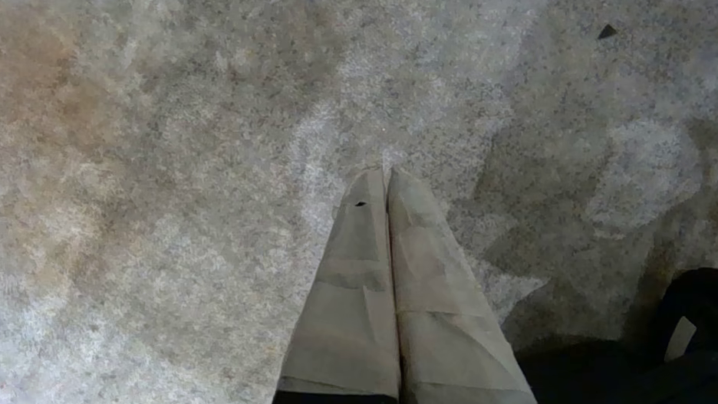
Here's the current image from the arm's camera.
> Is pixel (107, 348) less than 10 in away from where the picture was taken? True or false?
False
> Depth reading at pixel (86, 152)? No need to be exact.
~18 in
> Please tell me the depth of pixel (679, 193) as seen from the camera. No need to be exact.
~18 in
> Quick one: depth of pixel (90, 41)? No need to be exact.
~17 in
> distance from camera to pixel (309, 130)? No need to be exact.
~18 in
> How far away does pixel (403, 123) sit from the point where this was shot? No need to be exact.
~17 in
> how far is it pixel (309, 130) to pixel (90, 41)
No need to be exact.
~8 in
